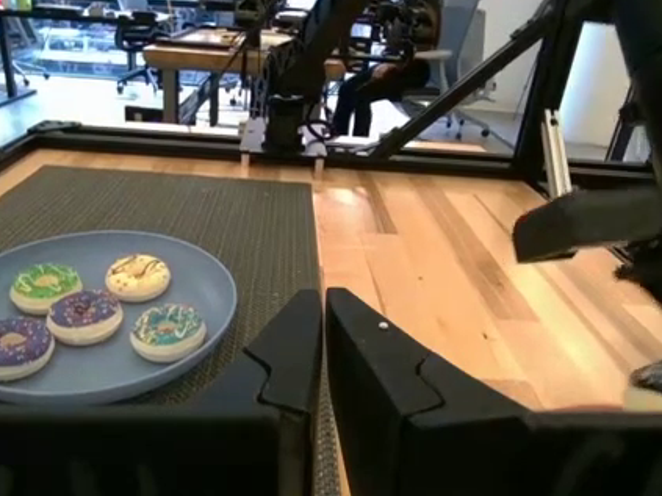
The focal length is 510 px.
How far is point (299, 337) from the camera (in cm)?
8.0
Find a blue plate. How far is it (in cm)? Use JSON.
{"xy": [97, 374], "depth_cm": 32.8}
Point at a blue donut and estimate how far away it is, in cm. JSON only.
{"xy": [14, 340], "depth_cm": 32.6}
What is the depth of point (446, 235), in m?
0.599
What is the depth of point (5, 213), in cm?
56.7
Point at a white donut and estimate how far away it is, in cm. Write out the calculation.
Location: (140, 273)
Opposite edges: (105, 278), (169, 278)
Size in pixels = 169 - 105 = 64 px
Real size ≈ 4.9 cm
Depth = focal length · real size / size in pixels = 510 · 4.9 / 64 = 39.0 cm
